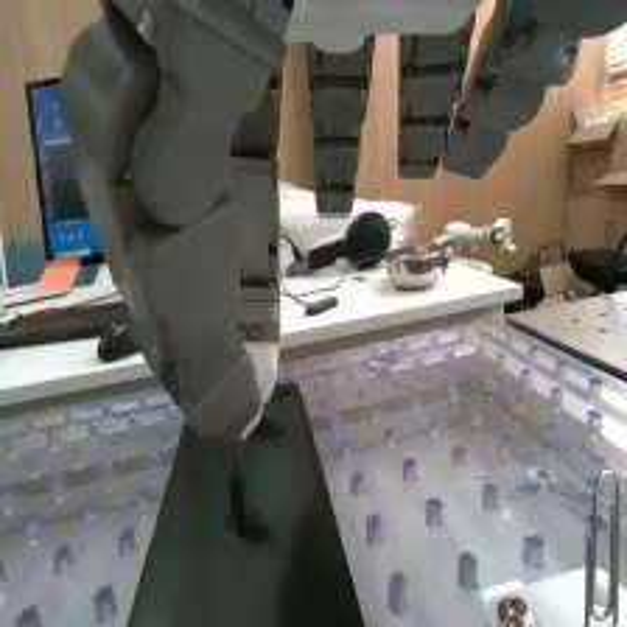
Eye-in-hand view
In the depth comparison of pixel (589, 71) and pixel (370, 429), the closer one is pixel (370, 429).
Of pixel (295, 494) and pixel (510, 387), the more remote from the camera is pixel (510, 387).
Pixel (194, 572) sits 12.7 centimeters from the camera.
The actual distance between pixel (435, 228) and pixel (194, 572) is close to 265.0 centimeters.
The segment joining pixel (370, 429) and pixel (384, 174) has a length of 238.6 centimeters.
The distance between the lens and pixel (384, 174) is 244.9 centimeters.
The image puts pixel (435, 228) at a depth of 259.3 centimeters.
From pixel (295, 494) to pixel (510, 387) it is 14.4 centimeters.
